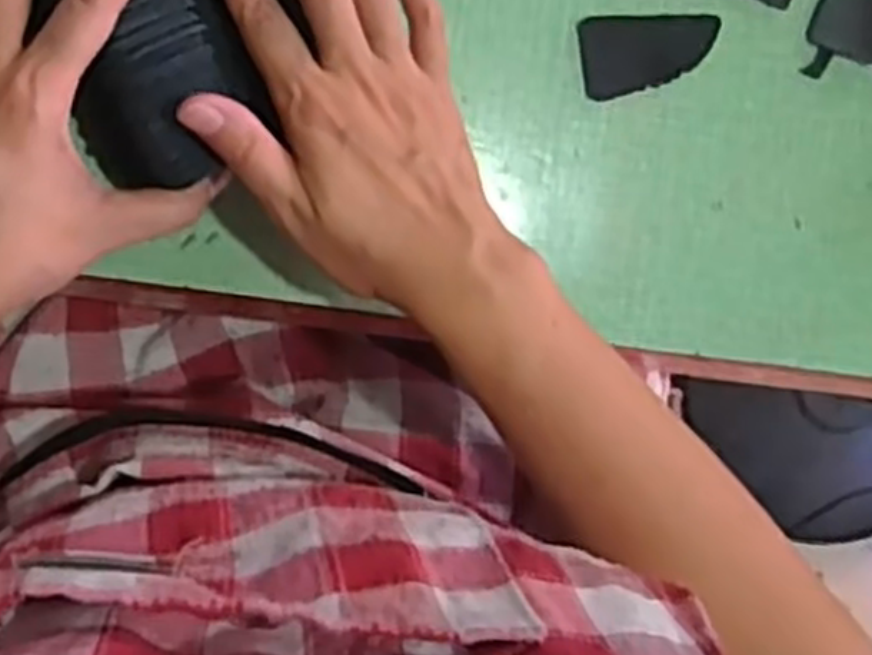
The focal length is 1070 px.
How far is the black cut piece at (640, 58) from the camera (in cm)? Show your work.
Opposite edges: (576, 35), (720, 29)
Actual span ≈ 6.5 cm
Span in the image = √((720 − 576)² + (35 − 29)²) = 144 px
Distance from the camera = focal length × actual span / span in the image = 1070 × 6.5 / 144 = 48.3 cm
